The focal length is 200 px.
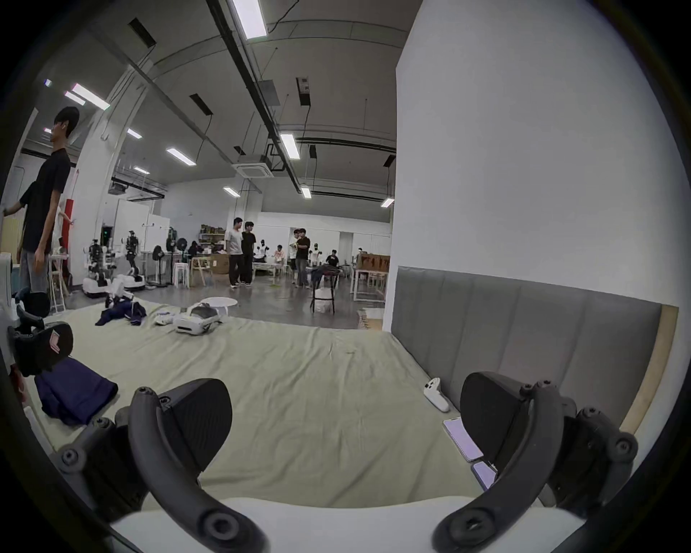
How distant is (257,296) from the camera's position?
3.890m

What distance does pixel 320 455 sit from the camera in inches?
11.77

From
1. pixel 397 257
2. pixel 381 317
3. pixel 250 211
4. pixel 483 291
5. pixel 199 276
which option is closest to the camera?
pixel 483 291

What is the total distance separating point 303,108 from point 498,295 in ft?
21.440

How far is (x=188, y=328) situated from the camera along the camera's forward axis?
2.298 ft

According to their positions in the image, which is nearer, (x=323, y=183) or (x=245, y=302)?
(x=245, y=302)

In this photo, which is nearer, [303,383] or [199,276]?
[303,383]

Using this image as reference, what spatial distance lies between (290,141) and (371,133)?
2.810 meters

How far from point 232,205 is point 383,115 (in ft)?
20.814

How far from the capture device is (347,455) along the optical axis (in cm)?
30.7

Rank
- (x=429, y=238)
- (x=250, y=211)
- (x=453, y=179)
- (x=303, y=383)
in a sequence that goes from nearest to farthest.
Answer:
1. (x=303, y=383)
2. (x=453, y=179)
3. (x=429, y=238)
4. (x=250, y=211)

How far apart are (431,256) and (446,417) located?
635 millimetres

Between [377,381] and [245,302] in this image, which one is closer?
[377,381]

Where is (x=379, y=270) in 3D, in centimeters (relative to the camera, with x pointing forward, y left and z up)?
(443.0, -75.1, 13.8)

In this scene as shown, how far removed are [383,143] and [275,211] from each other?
455.0cm

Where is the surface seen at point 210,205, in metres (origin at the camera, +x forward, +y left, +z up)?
(6.822, 5.492, 2.933)

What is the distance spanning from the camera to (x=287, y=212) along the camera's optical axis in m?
7.282

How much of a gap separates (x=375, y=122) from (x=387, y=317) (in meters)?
5.948

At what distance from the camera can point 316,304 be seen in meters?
3.234

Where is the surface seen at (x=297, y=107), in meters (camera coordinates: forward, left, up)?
(4.426, 1.381, 4.829)

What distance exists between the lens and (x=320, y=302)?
3231 mm

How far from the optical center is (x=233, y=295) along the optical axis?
374.3 cm

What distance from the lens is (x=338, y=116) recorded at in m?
4.732
